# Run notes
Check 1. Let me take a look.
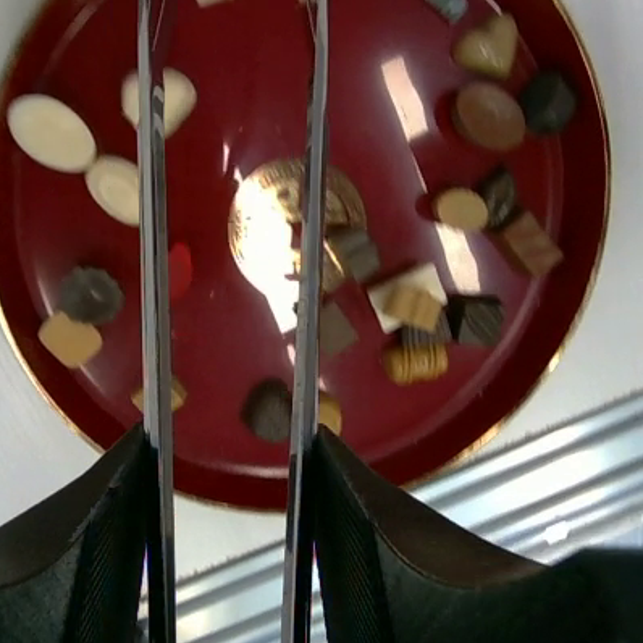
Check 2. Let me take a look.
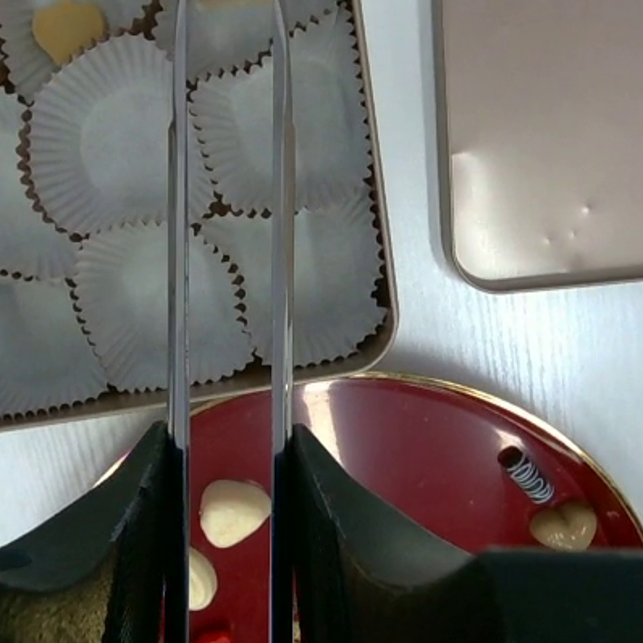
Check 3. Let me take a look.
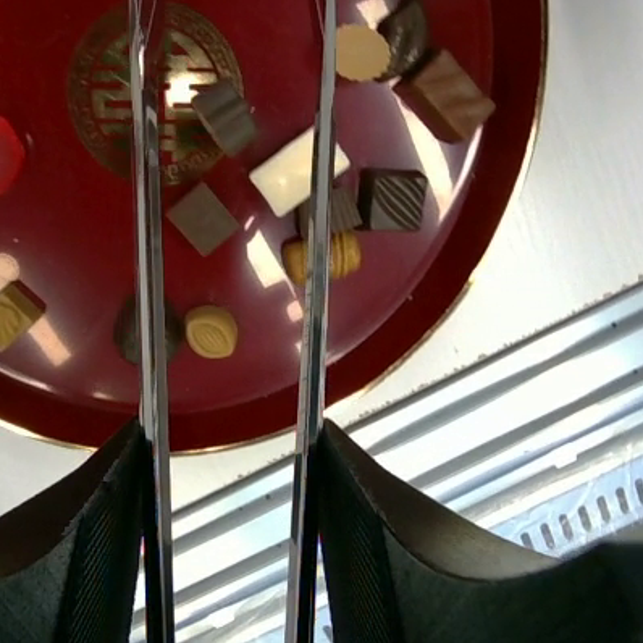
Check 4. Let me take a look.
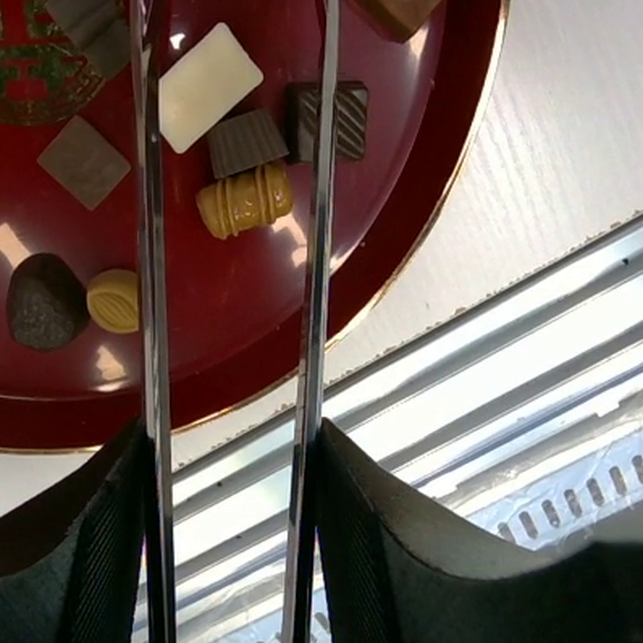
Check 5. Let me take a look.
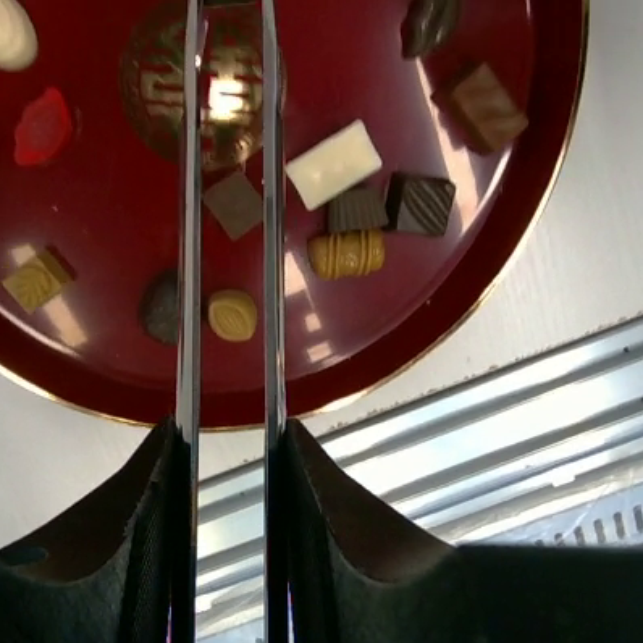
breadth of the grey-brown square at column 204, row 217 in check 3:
2.3 cm
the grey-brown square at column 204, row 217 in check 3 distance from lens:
25.5 cm
